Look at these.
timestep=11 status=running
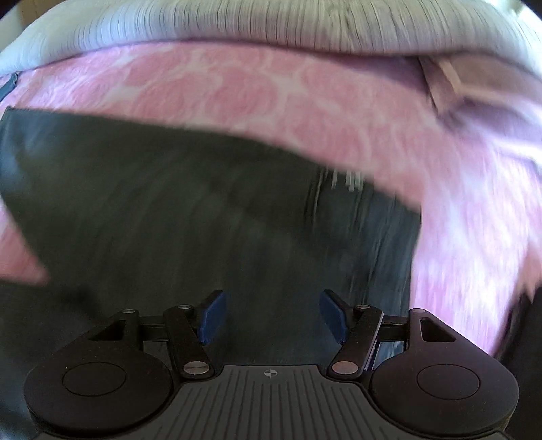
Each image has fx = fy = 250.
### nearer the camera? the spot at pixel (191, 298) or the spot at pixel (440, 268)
the spot at pixel (191, 298)

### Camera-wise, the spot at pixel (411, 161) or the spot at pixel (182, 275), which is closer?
the spot at pixel (182, 275)

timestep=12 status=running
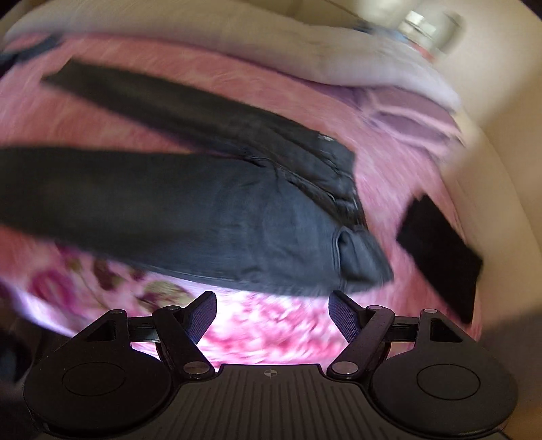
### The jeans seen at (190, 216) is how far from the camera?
around 37.2 cm

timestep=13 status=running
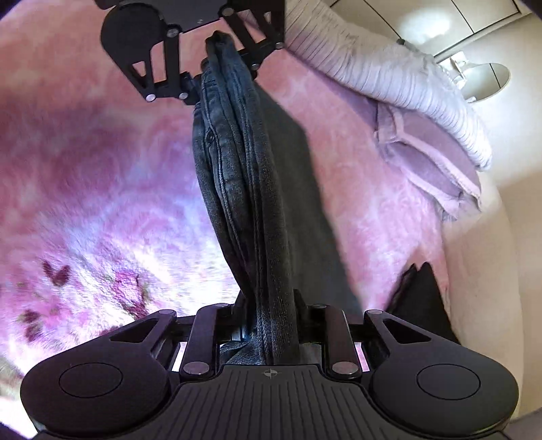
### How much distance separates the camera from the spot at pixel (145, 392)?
around 4.4 cm

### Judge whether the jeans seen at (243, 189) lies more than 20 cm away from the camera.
no

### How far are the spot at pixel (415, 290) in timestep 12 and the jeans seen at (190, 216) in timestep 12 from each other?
around 49.5 cm

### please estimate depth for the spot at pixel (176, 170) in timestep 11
around 26.5 cm

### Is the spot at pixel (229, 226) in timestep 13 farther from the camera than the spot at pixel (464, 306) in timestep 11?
no

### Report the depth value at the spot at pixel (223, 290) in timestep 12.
around 33.7 cm

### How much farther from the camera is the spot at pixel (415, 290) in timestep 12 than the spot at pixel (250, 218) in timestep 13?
39.8 cm

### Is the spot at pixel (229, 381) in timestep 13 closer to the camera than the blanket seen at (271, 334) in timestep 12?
yes

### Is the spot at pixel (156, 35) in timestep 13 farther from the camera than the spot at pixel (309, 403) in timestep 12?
yes

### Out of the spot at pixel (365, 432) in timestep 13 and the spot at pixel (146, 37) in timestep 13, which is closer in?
the spot at pixel (365, 432) in timestep 13

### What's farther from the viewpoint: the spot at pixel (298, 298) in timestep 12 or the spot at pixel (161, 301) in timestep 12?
the spot at pixel (298, 298) in timestep 12

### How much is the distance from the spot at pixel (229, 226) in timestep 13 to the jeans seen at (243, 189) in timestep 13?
around 1.6 cm

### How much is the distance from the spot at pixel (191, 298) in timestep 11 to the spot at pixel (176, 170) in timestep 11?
around 14.5 cm

